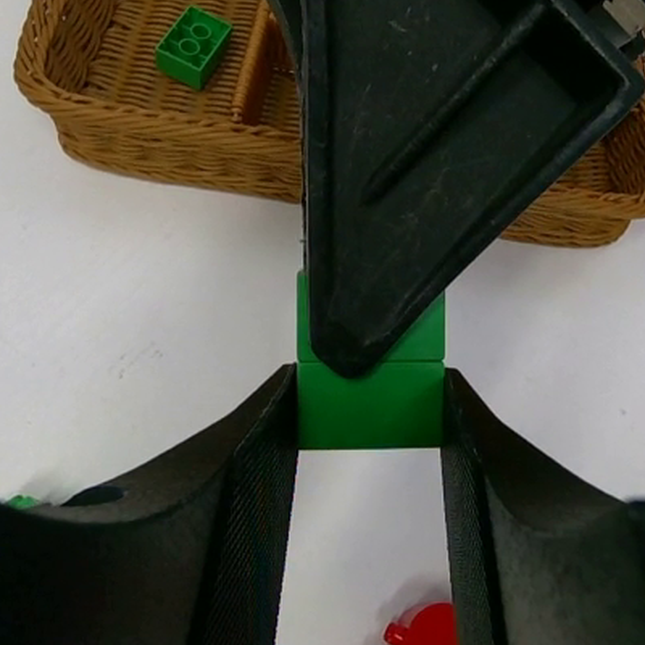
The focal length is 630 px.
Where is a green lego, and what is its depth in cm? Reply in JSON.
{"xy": [189, 55], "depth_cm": 40.3}
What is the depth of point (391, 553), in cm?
32.9
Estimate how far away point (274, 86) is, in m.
0.432
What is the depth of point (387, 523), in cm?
33.5
